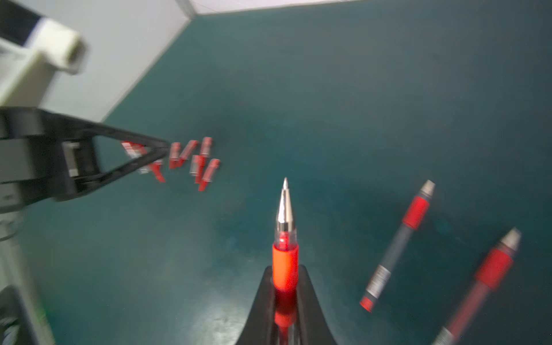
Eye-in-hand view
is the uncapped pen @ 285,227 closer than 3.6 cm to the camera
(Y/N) N
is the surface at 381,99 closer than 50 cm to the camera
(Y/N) Y
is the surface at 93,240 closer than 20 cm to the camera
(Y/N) N
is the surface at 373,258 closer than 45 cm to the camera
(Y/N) Y
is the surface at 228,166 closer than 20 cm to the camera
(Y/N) N
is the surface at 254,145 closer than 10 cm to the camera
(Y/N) N
